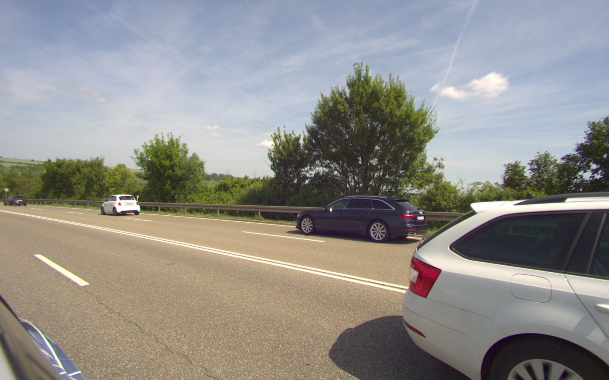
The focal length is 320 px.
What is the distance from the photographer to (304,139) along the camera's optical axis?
20222 mm

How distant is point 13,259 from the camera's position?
24.2 feet

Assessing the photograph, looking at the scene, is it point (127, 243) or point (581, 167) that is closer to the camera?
point (127, 243)

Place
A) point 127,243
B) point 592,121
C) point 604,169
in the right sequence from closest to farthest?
point 127,243
point 604,169
point 592,121

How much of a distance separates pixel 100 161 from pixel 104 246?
40.0 meters

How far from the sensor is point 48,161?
49955 millimetres

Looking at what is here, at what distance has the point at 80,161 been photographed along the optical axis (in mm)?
49501

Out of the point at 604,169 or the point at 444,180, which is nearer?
the point at 604,169

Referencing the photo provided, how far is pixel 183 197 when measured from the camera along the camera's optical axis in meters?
27.5

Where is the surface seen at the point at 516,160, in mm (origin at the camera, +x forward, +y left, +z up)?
(12955, -8877, 1133)

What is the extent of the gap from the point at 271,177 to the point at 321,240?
13521mm

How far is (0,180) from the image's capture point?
243 feet

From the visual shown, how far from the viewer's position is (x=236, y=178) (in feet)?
84.6

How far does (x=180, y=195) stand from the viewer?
29492mm

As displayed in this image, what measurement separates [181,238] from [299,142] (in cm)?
1049

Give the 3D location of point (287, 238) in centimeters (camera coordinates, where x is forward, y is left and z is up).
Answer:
(1090, 42, -166)

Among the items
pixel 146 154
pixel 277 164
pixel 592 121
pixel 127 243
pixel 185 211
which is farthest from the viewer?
pixel 146 154

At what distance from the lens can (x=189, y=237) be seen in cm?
1137

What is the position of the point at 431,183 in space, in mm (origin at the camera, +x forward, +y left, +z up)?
(14874, -6175, 251)

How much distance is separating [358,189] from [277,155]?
18.2 ft

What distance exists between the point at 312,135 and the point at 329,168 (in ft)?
7.26

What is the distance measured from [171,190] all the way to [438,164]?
2356cm

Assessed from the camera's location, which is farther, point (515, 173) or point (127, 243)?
point (515, 173)
